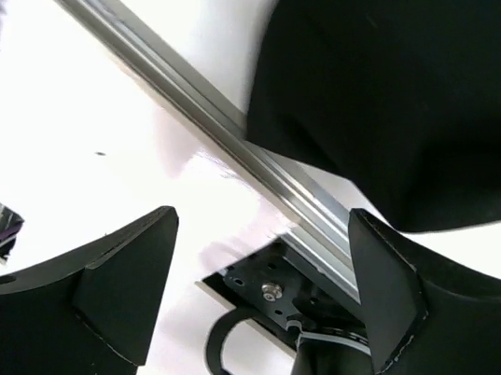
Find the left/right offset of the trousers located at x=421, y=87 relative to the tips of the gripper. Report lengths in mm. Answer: 64 mm to the right.
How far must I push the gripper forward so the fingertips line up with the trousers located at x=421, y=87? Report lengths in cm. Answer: 4 cm.
